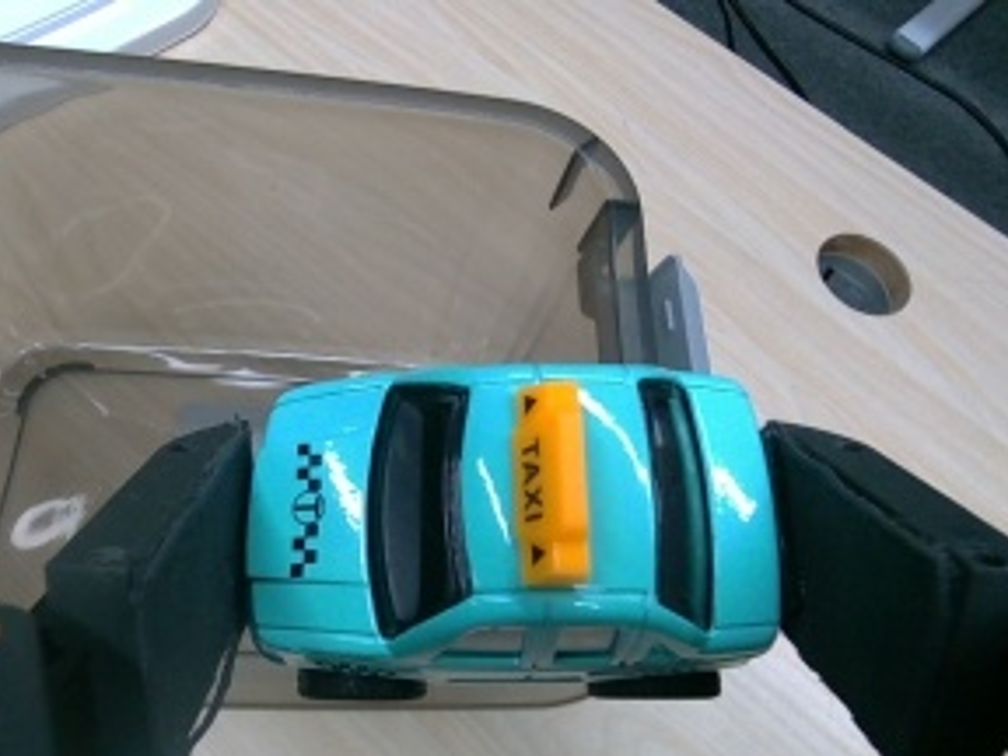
Edge to edge, how wide is the teal toy taxi at (516, 516), in inches? 1.4
How far away does the teal toy taxi at (516, 516) sit from the point where this was shot, in inches? 3.1
How far does the teal toy taxi at (516, 516) extend at its longest, in inches? 2.3
